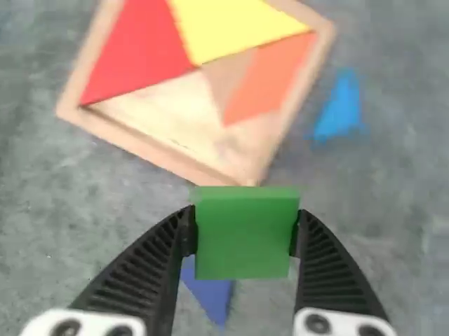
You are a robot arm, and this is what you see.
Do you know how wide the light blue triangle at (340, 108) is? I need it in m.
Approx. 0.024 m.

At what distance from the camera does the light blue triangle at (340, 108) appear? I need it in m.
Approx. 0.193 m.

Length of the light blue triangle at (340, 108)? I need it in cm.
Approx. 3.7 cm.

